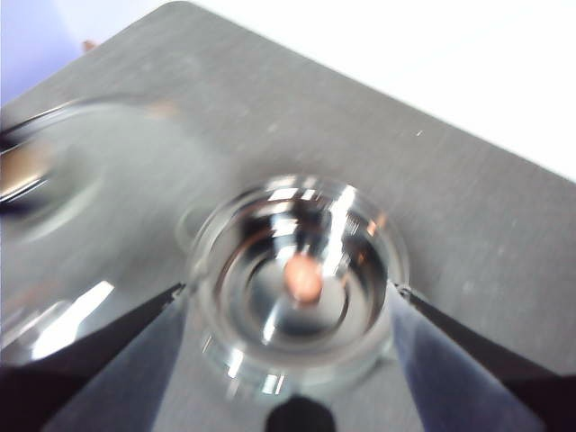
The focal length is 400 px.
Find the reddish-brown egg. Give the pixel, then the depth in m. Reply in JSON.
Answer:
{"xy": [303, 278], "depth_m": 0.503}

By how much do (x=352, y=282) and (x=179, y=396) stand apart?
9.90 inches

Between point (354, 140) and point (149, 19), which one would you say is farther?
point (149, 19)

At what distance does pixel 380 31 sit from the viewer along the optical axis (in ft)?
2.23

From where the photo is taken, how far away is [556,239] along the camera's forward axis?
60.1 centimetres

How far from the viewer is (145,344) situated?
9.5cm

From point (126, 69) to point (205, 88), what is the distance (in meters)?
0.17

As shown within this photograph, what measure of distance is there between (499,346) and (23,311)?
619 millimetres

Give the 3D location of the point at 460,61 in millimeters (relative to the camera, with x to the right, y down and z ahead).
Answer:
(253, -235, 625)

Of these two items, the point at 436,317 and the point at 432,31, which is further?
the point at 432,31

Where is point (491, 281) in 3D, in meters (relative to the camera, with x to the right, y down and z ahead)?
(0.274, 0.093, 0.569)

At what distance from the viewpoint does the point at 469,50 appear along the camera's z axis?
0.60 metres

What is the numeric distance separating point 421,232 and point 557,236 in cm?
19.9

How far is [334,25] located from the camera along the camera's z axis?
2.391 ft

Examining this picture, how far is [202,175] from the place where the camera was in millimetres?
663

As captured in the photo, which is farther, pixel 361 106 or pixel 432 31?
pixel 361 106

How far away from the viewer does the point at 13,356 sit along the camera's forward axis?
20.30 inches

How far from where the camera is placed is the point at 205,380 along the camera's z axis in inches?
19.77
